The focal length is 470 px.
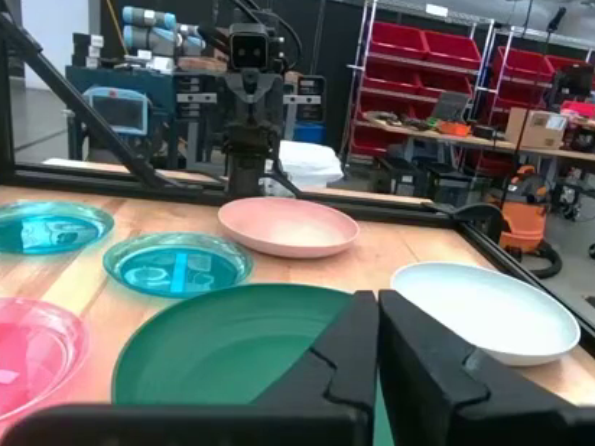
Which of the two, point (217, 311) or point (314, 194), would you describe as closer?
point (217, 311)

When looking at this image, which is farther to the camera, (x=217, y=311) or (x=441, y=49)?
(x=441, y=49)

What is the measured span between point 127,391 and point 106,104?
245.3 cm

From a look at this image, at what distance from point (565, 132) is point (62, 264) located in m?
3.475

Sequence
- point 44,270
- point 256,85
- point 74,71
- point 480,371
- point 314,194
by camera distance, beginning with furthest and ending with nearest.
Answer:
point 74,71 > point 314,194 > point 256,85 > point 44,270 > point 480,371

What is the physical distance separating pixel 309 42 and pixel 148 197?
142.44 inches

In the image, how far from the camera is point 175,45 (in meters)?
2.609

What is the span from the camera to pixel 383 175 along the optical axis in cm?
315.9

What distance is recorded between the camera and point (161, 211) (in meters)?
0.681

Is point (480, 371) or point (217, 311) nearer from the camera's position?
point (480, 371)

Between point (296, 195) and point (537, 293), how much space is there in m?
0.408

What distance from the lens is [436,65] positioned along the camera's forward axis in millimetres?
3862

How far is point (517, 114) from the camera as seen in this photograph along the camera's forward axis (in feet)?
9.421

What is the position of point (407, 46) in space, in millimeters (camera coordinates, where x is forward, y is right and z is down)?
(3852, 929, -1474)

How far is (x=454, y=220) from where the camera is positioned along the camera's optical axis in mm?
773

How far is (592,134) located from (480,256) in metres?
3.361

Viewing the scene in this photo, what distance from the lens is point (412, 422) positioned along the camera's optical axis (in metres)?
0.075

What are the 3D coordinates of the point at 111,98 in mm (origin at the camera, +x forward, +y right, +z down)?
(2486, -957, -643)

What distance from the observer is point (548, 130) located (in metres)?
2.897

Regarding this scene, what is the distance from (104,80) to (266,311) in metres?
2.469

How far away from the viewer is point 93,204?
67.2 cm

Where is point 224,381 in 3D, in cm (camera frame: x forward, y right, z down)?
(35.3, -5.4, 12.0)

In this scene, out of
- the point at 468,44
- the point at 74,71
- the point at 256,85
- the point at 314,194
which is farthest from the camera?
the point at 468,44
